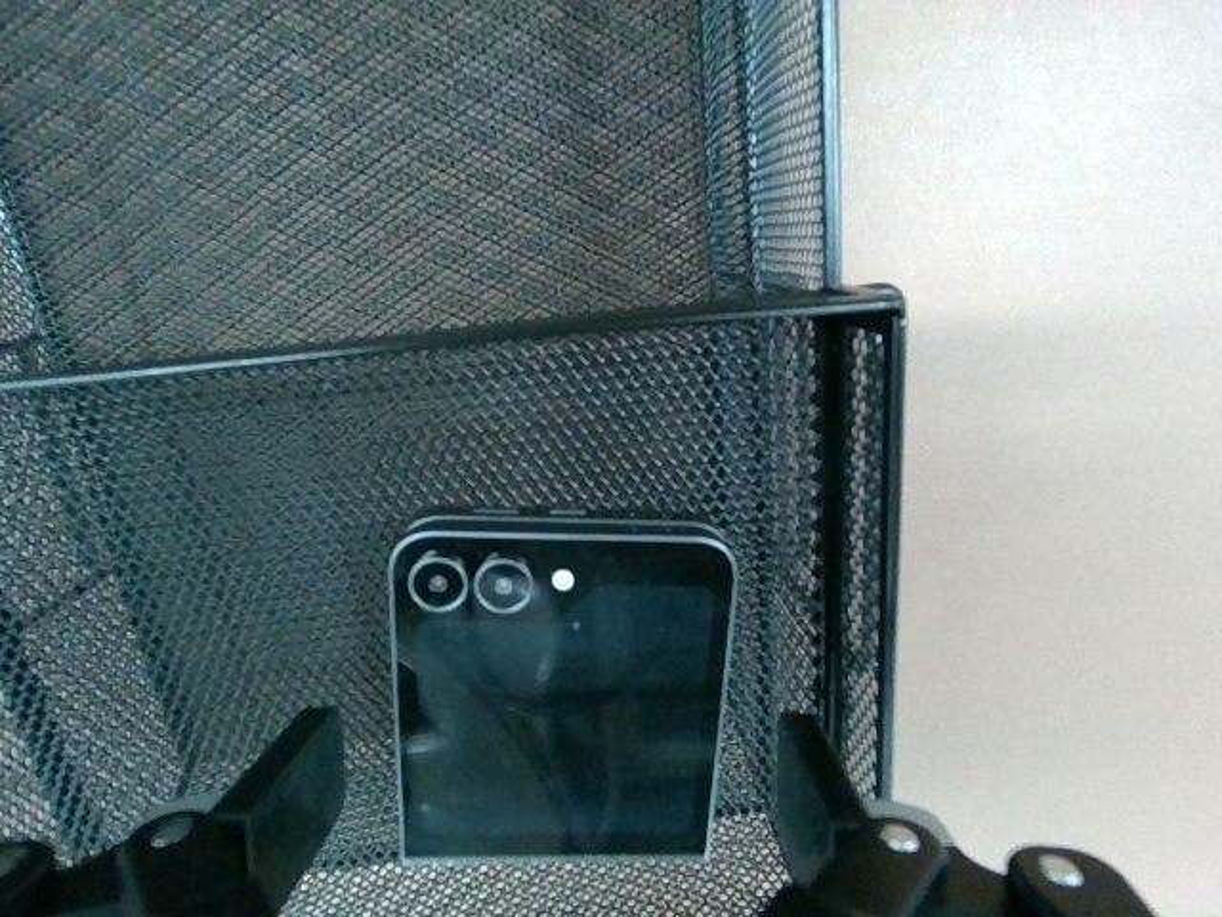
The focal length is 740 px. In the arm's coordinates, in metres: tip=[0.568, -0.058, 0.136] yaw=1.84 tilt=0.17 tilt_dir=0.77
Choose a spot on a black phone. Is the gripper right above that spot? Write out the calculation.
Black phone: at (562, 640)
Where the gripper would land: (566, 730)
Gap right in the image ≈ -0.001 m
Gap up in the image ≈ 0.024 m
Image right, in the arm's axes = (cos(yaw), sin(yaw)) = (cos(1.84), sin(1.84)) = (-0.266, 0.964)
Image up, in the arm's axes = (-sin(yaw), cos(yaw)) = (-0.964, -0.266)
Move = gap right × image right + gap up × image up = -0.001 × (-0.266, 0.964) + 0.024 × (-0.964, -0.266) = (-0.023, -0.007) m
Goal = tip + move = (0.568, -0.058) + (-0.023, -0.007) = (0.545, -0.065) m
Distance to move = √((-0.023)² + (-0.007)²) = 0.024 m
Lined up (within 0.02 m)? 0.024 ≥ 0.02, so no
